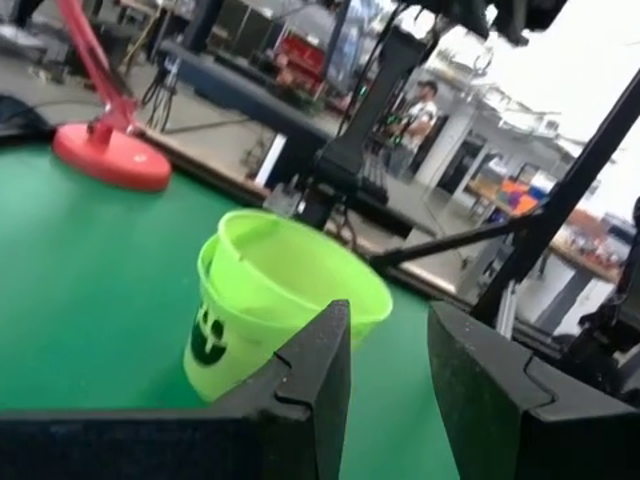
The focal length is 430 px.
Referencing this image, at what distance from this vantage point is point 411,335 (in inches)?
22.79

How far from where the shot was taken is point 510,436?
0.061 meters

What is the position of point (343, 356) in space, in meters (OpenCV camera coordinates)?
(0.005, 0.022, 0.082)

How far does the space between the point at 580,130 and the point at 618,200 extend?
4.321 ft

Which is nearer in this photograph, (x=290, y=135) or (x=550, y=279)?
(x=290, y=135)

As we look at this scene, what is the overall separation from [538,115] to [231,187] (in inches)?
168.81

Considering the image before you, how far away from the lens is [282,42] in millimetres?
3925

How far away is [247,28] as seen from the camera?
3.963 metres

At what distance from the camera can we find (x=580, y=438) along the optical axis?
45 millimetres

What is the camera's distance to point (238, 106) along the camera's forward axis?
110.0 centimetres

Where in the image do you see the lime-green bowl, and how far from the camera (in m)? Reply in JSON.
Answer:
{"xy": [278, 318], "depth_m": 0.273}

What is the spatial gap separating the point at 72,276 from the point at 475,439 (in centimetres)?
37.4

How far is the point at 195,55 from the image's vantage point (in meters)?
1.127

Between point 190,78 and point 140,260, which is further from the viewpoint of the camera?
point 190,78

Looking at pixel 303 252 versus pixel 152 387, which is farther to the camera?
pixel 303 252

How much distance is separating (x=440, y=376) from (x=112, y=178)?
21.89 inches

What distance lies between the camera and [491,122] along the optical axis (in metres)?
4.343

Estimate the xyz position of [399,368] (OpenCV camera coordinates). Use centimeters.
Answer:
(9.1, 14.6, 48.4)
